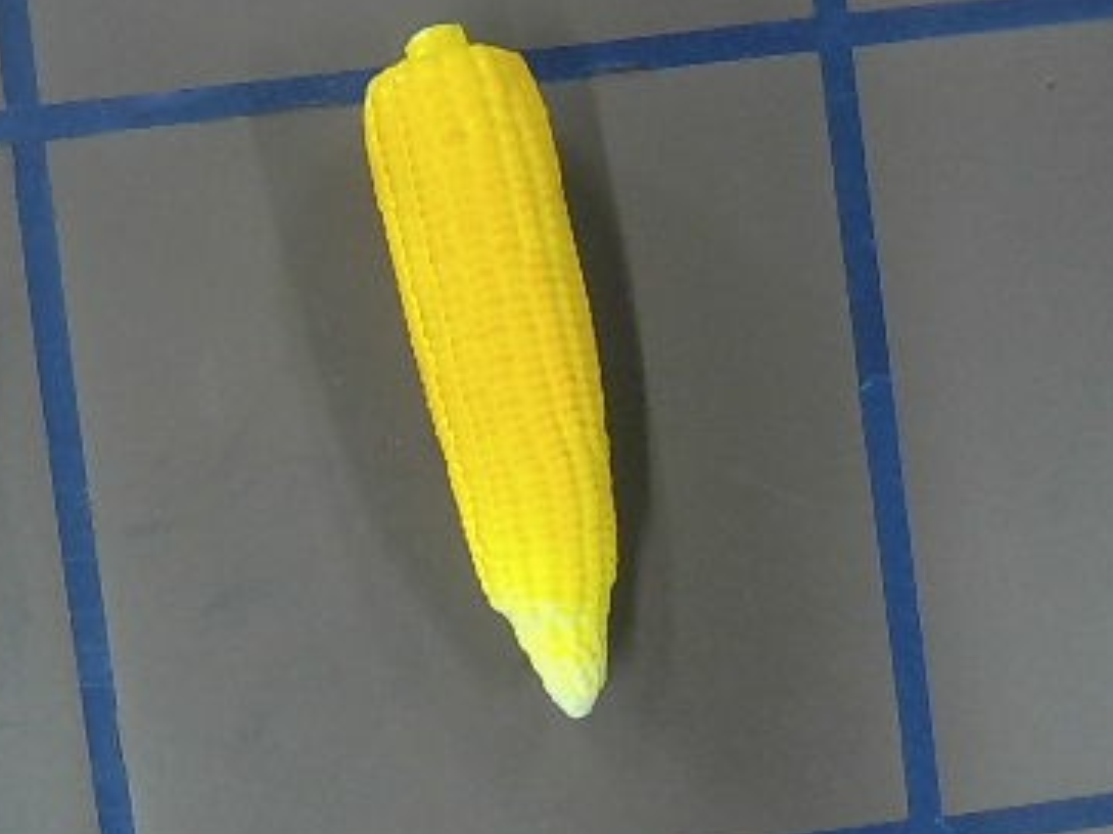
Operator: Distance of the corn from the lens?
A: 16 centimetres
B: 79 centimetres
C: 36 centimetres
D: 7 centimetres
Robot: C
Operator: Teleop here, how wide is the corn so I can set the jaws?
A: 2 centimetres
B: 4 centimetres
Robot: B
